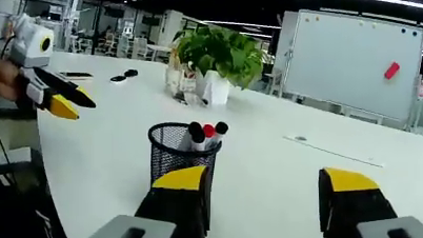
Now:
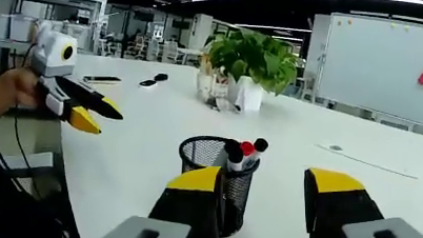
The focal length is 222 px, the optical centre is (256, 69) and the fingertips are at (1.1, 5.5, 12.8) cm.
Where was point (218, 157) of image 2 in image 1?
[183, 139]
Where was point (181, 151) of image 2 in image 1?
[150, 135]
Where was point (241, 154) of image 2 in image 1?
[203, 135]
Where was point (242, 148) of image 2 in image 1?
[203, 130]
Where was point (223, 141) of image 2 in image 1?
[188, 126]
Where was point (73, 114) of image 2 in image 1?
[52, 102]
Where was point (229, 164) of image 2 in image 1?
[193, 145]
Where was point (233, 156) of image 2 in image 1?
[195, 137]
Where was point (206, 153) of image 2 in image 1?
[173, 137]
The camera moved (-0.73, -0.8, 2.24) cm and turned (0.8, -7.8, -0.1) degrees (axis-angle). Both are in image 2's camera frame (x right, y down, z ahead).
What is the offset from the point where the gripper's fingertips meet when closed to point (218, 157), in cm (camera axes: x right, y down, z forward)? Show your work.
Same point in image 1: (183, 139)
Lens distortion: small
Without the rotation = (183, 139) rotated by (-0.8, 7.8, 0.1) degrees = (215, 140)
Disparity in y = 140 - 157 = -17 px
Pixels from centre = 140 - 69 = 71 px
Depth = (focal length * move down - pixels from centre * move ahead) / disparity = (222 * (-0.8) - 71 * 2.24) / (-17) = (-177.6 - 159.04) / (-17) = -336.64 / (-17) = 19.8 cm
Right of the camera: about -3.6 cm
Down from the camera: about 8.4 cm
Offset = (right, down, depth) - fingertips = (-3.6, 8.4, 19.8) - (1.1, 5.5, 12.8) = (-4.7, 2.9, 7.0) cm
Is that point where the fingertips would close? no
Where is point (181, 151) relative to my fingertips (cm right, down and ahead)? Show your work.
Same point in image 1: (150, 135)
Lens distortion: large, but it has little effect on this depth
Without the rotation = (150, 135) rotated by (-0.8, 7.8, 0.1) degrees = (185, 135)
Disparity in y = 135 - 151 = -16 px
Pixels from centre = 135 - 69 = 66 px
Depth = (focal length * move down - pixels from centre * move ahead) / disparity = (222 * (-0.8) - 66 * 2.24) / (-16) = (-177.6 - 147.84) / (-16) = -325.44 / (-16) = 20.3 cm
Right of the camera: about -7.5 cm
Down from the camera: about 8.2 cm
Offset = (right, down, depth) - fingertips = (-7.5, 8.2, 20.3) - (1.1, 5.5, 12.8) = (-8.6, 2.7, 7.5) cm
Is that point where the fingertips would close? no
